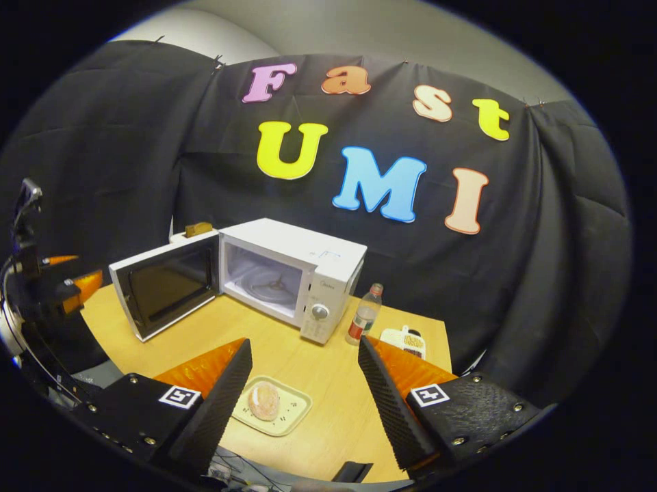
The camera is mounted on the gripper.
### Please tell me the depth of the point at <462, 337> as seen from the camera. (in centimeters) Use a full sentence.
From the lens, the point at <462, 337> is about 82.0 centimeters away.

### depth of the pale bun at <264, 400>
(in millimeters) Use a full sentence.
Relative to the camera, the pale bun at <264, 400> sits at a depth of 293 millimeters.

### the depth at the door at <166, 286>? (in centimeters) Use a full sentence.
The camera sees the door at <166, 286> at a depth of 41.1 centimeters.

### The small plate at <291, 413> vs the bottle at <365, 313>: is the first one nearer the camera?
yes

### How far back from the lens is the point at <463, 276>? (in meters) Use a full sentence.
From the viewpoint of this photo, the point at <463, 276> is 0.799 meters away.

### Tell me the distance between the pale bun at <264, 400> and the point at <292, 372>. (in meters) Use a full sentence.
In the real scene, the pale bun at <264, 400> and the point at <292, 372> are separated by 0.138 meters, point to point.

